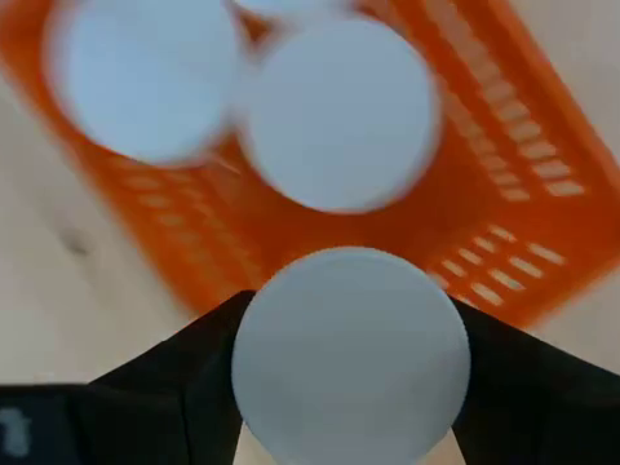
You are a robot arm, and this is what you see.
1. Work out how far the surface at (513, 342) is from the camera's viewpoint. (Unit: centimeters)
roughly 7.4 cm
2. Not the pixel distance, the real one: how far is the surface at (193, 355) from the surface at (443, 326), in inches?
roughly 1.8 in
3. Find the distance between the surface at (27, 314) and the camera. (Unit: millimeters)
roughly 177 mm
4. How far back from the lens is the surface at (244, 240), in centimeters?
roughly 16.7 cm
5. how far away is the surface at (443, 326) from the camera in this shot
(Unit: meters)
roughly 0.077 m
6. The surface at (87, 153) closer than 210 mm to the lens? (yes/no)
yes
